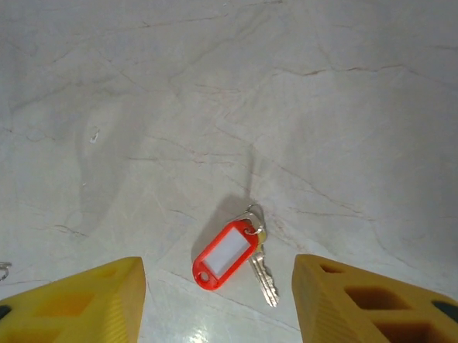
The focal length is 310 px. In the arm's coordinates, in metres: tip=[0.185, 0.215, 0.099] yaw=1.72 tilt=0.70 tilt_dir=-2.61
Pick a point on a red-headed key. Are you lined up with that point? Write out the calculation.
Red-headed key: at (235, 242)
Going straight down, the gripper lands at: (264, 244)
Error right in the image ≈ -0.017 m
Error up in the image ≈ 0.001 m
Image right, in the arm's axes = (cos(yaw), sin(yaw)) = (cos(1.72), sin(1.72)) = (-0.149, 0.989)
Image up, in the arm's axes = (-sin(yaw), cos(yaw)) = (-0.989, -0.149)
Move = error right × image right + error up × image up = -0.017 × (-0.149, 0.989) + 0.001 × (-0.989, -0.149) = (0.002, -0.017) m
Target = tip + move = (0.185, 0.215) + (0.002, -0.017) = (0.187, 0.198) m
Length of the move = √(0.002² + (-0.017)²) = 0.017 m
Lined up (within 0.02 m)? 0.017 < 0.02, so yes
